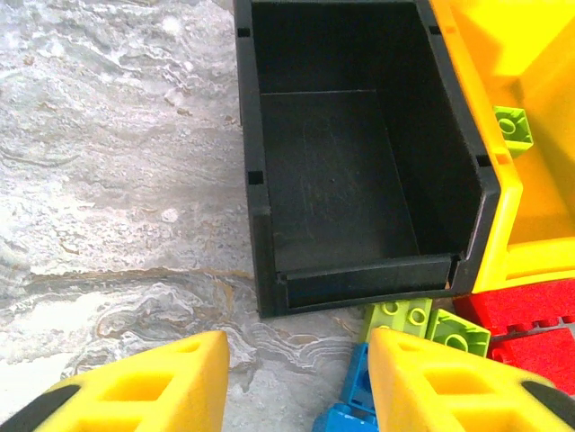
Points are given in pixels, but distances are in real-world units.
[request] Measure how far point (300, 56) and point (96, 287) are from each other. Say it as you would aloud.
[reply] twenty centimetres
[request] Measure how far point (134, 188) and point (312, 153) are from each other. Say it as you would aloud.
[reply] twelve centimetres
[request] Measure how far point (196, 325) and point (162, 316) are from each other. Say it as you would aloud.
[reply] two centimetres
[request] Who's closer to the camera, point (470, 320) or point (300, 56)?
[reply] point (470, 320)
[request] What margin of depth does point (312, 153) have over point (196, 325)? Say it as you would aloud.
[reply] five centimetres
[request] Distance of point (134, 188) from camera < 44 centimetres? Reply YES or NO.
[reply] YES
